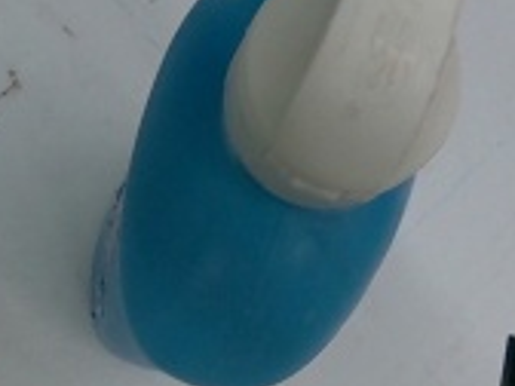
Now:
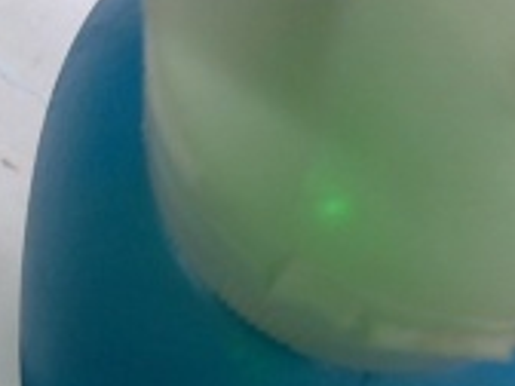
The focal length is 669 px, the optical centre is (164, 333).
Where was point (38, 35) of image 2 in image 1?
out of view
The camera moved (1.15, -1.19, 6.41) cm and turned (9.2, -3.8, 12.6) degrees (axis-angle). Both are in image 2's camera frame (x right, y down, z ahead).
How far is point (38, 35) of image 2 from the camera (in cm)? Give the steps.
Same point in image 1: out of view, so can't triangulate
Depth by eye ≈ 23.9 cm
